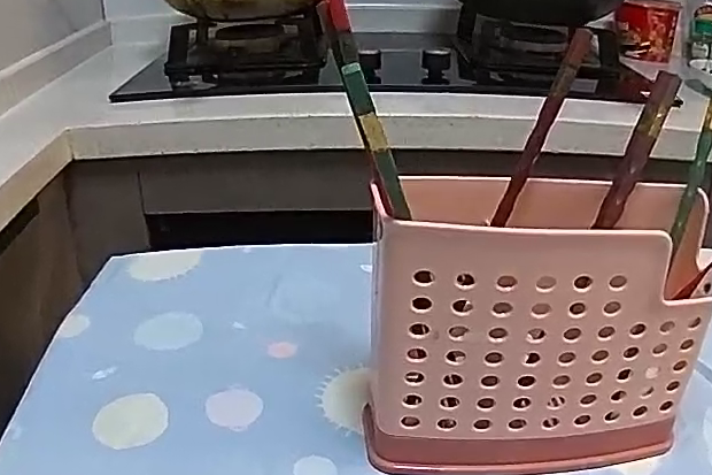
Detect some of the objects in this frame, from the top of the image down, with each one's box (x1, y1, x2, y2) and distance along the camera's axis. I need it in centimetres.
- black gas stove: [111, 10, 649, 102]; 95.8 cm
- chopstick: [593, 71, 681, 229]; 33.5 cm

